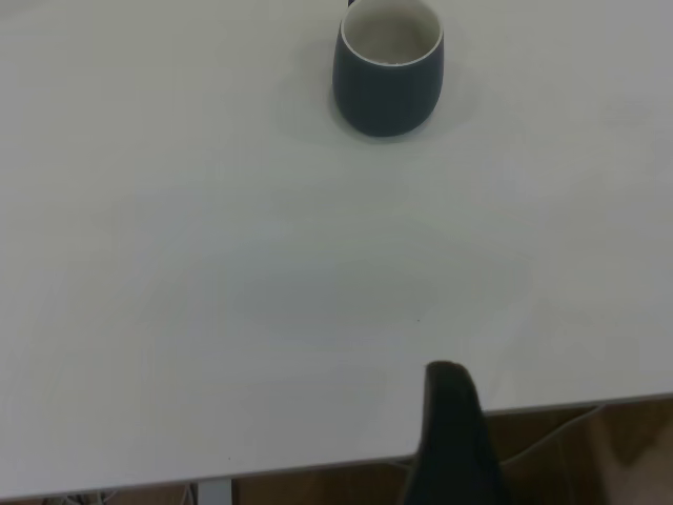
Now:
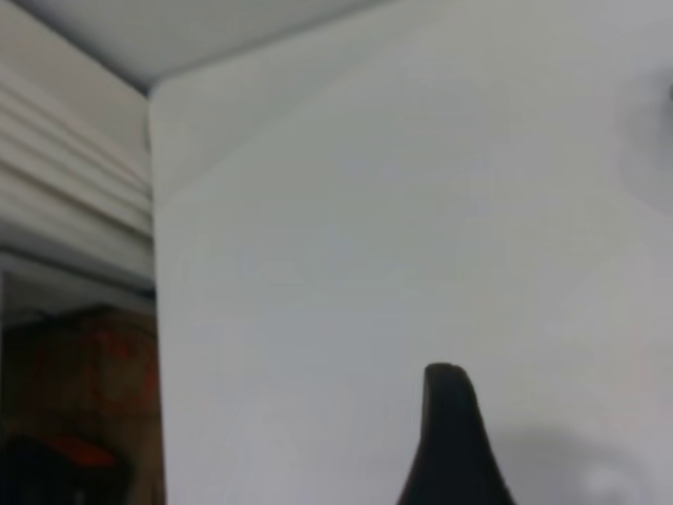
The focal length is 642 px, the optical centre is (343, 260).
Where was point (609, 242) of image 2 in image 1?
[436, 128]
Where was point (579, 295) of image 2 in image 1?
[403, 169]
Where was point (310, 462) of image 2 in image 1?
[71, 308]
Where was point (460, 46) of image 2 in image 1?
out of view
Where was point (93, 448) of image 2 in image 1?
out of view
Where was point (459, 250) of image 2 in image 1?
[290, 116]
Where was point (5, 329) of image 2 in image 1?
out of view
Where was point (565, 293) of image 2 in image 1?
[389, 166]
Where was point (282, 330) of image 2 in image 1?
[70, 168]
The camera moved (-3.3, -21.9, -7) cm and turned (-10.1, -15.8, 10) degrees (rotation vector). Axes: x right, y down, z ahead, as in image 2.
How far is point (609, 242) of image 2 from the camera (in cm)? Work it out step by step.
Match in image 1: (436, 128)
Lens distortion: small
Without the rotation = (436, 128) rotated by (10.1, 15.8, -10) degrees = (601, -46)
Parallax in y = -46 - 242 = -288 px
Pixels from centre = -46 - 260 = -306 px
Depth = (focal length * move down - pixels from centre * move ahead) / parallax = (642 * (-21.9) - (-306) * (-7)) / (-288) = (-14059.8 - 2142) / (-288) = -16201.8 / (-288) = 56.3 cm
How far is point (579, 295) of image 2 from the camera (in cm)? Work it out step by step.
Match in image 1: (403, 169)
Lens distortion: small
Without the rotation = (403, 169) rotated by (10.1, 15.8, -10) degrees = (568, 12)
Parallax in y = 12 - 295 = -283 px
Pixels from centre = 12 - 260 = -248 px
Depth = (focal length * move down - pixels from centre * move ahead) / parallax = (642 * (-21.9) - (-248) * (-7)) / (-283) = (-14059.8 - 1736) / (-283) = -15795.8 / (-283) = 55.8 cm
